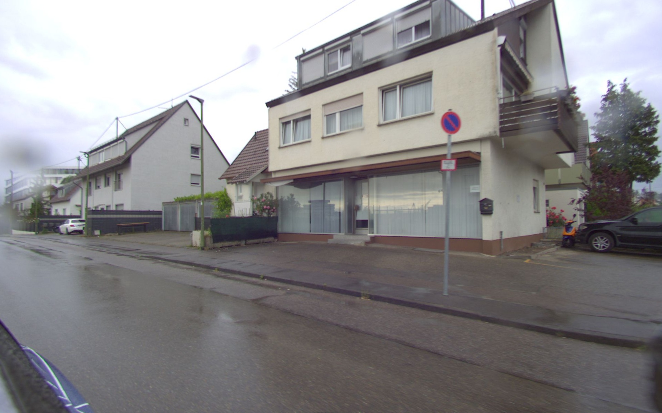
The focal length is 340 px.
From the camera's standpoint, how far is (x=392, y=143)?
1225 cm

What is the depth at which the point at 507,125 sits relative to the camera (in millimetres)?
10023

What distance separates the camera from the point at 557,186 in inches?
840

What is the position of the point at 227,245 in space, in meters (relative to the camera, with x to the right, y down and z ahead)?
(-4.22, 1.66, 14.67)

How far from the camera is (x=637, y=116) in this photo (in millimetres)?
25229

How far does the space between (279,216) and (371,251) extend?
678 centimetres

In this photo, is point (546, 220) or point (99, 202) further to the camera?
point (99, 202)

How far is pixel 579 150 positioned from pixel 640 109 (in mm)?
19410

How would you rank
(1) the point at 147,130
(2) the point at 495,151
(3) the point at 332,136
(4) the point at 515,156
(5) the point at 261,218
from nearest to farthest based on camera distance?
(2) the point at 495,151
(4) the point at 515,156
(3) the point at 332,136
(5) the point at 261,218
(1) the point at 147,130

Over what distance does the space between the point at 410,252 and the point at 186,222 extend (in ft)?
67.3

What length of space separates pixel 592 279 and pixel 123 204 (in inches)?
1321

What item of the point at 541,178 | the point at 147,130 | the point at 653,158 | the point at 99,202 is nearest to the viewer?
the point at 541,178

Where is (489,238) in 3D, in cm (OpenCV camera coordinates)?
(491, 97, 1030)

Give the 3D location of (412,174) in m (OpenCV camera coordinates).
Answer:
(3.13, -1.09, 12.38)

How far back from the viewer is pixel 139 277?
29.8m

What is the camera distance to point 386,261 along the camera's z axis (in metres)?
9.73

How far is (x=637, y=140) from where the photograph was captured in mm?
24837

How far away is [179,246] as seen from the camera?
16.6 meters

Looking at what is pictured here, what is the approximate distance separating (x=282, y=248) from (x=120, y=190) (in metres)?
25.4

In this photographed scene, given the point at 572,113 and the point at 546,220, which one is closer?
the point at 572,113

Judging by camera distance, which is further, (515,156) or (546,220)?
(546,220)

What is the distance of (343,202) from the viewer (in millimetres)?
14310

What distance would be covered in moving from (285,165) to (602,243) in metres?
12.7
